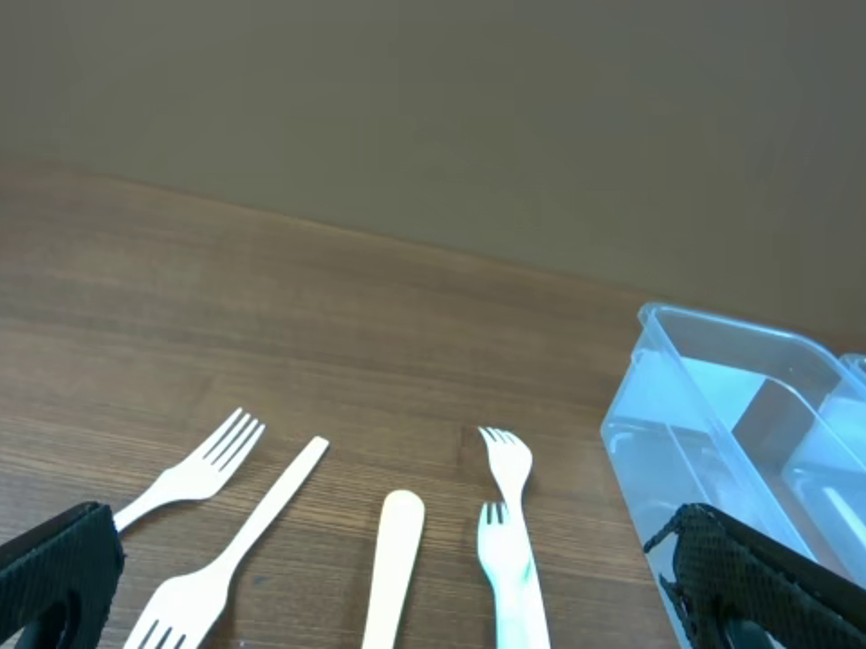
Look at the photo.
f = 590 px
Prompt: If the right half of the photo were blacked out, could you still see the part of the container near <749, 429>?
a) no
b) yes
Response: a

Prompt: Is a leftward sweep from the image centre the one that risks meeting the container near <749, 429>?
a) no
b) yes
Response: a

